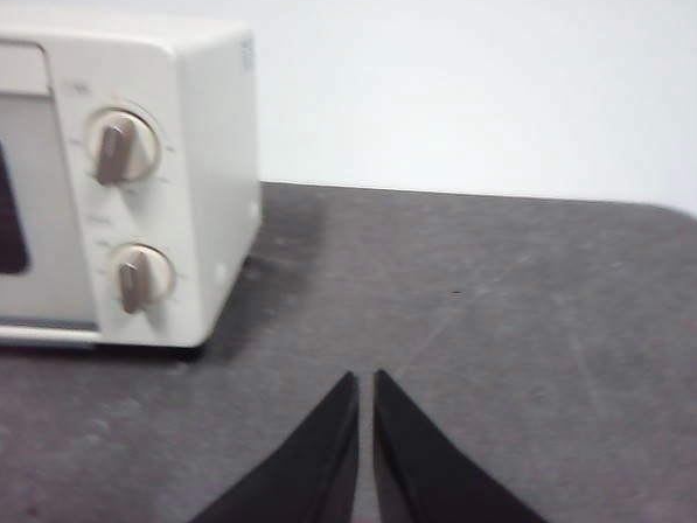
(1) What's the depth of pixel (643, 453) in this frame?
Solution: about 31.1 cm
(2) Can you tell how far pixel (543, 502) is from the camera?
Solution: about 27.6 cm
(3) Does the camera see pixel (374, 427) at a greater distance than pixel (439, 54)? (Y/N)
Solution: N
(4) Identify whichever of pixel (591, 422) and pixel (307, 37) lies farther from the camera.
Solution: pixel (307, 37)
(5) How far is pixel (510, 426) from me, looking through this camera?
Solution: about 32.5 cm
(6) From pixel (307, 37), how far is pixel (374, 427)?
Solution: about 58.7 cm
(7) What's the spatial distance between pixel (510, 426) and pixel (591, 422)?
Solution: about 5.5 cm
